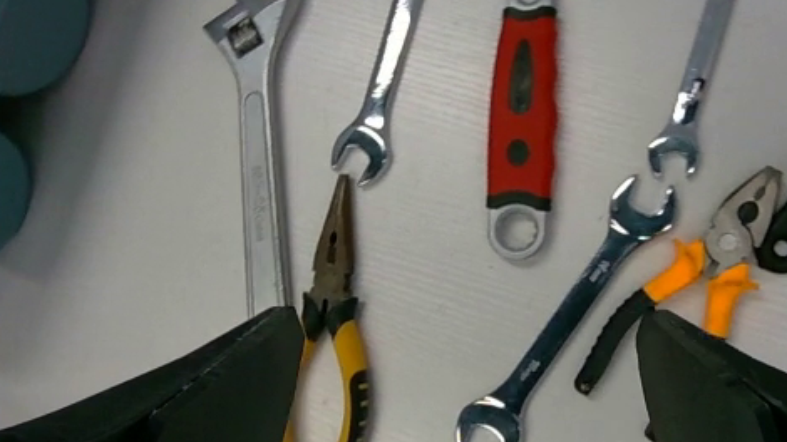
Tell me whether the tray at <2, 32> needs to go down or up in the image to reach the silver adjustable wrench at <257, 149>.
down
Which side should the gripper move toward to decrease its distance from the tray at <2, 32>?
left
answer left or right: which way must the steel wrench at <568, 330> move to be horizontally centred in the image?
left
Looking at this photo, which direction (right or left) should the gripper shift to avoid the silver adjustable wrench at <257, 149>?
right
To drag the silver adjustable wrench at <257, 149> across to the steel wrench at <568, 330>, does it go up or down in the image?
down
